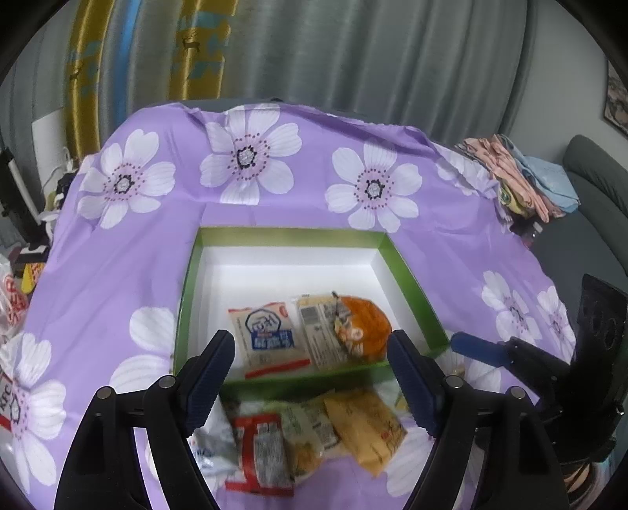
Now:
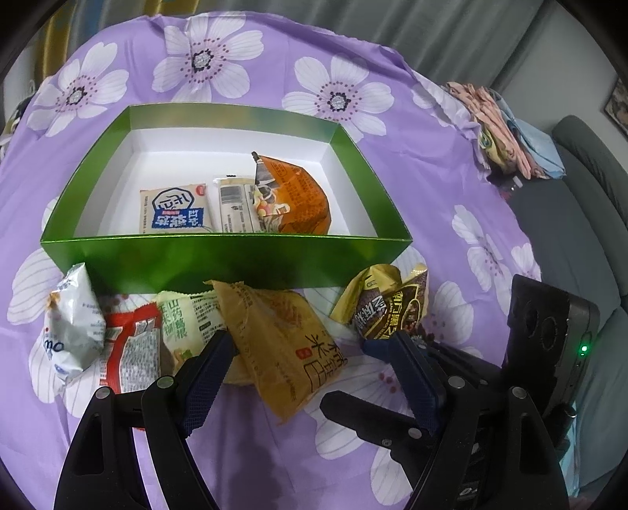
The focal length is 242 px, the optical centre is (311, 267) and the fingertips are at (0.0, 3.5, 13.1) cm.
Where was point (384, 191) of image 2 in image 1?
[426, 301]
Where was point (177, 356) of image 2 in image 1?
[299, 447]
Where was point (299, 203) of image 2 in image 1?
[370, 329]
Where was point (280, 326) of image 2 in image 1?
[370, 422]
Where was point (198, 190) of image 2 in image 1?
[282, 312]
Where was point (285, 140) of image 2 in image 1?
[340, 251]
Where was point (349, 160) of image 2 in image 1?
[395, 265]
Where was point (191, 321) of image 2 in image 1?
[305, 423]
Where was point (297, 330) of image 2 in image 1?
[379, 421]
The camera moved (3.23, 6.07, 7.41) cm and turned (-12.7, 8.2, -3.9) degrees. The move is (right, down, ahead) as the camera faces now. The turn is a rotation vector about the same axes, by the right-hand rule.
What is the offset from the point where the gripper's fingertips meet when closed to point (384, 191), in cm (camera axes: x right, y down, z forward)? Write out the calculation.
In image 1: (426, 301)
Lens distortion: too large to triangulate
Depth by eye ≈ 20.5 cm
Right of the camera ≈ 6.6 cm
Down from the camera ≈ -6.9 cm
Offset = (right, down, depth) - fingertips = (6.6, -6.9, 20.5) - (0.0, 3.5, 13.1) = (6.6, -10.4, 7.4) cm
Between the fingers? no
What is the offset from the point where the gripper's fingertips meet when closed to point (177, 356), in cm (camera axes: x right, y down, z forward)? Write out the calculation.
In image 1: (299, 447)
Lens distortion: too large to triangulate
Depth by eye ≈ 11.7 cm
Right of the camera ≈ -7.7 cm
Down from the camera ≈ 5.1 cm
Offset = (right, down, depth) - fingertips = (-7.7, 5.1, 11.7) - (0.0, 3.5, 13.1) = (-7.7, 1.6, -1.4) cm
Between the fingers? no
